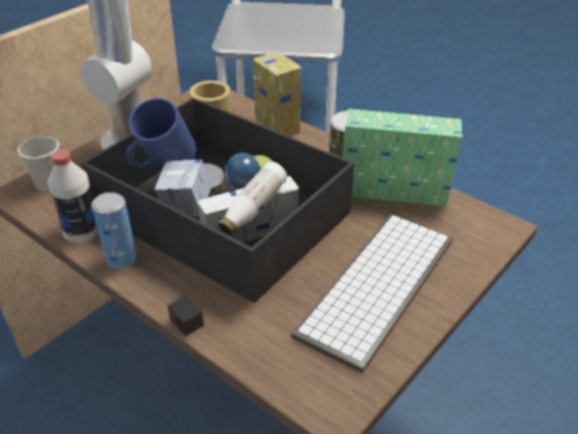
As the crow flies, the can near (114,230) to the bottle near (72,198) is 11.5 centimetres.
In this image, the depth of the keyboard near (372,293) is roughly 108.0 centimetres.
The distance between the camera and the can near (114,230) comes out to 108.8 centimetres.
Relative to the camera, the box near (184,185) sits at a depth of 114.6 centimetres.
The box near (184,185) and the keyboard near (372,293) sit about 37.9 centimetres from each other.
